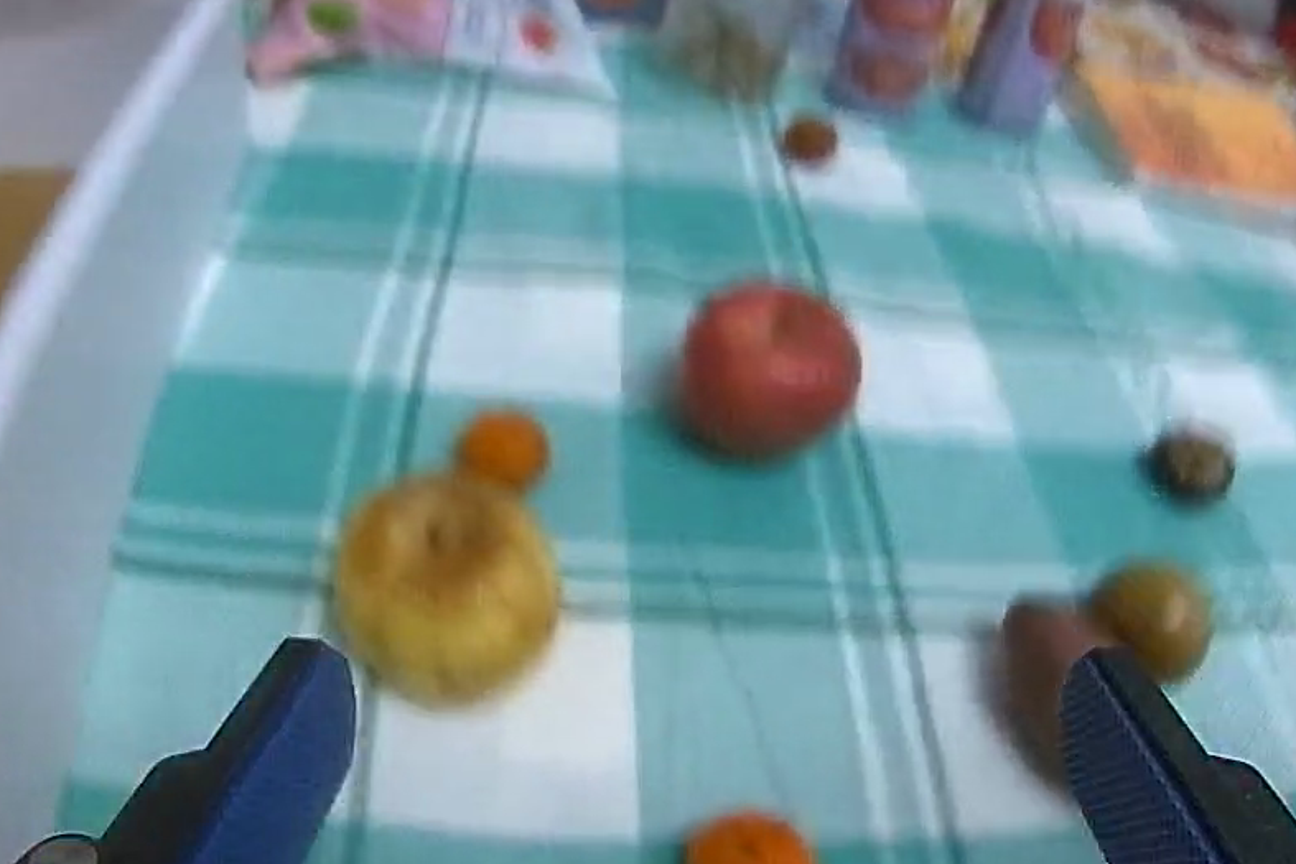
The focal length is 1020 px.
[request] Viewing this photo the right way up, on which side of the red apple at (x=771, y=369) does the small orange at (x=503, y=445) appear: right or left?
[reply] left
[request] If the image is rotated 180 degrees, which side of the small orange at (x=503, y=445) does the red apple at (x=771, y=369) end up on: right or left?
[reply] left
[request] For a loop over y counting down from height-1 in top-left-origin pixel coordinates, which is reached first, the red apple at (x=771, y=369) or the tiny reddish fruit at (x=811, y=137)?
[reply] the red apple
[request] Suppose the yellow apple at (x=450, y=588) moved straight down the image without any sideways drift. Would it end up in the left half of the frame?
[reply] yes
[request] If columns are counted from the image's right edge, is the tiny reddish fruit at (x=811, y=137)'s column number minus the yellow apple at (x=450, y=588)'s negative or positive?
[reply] negative
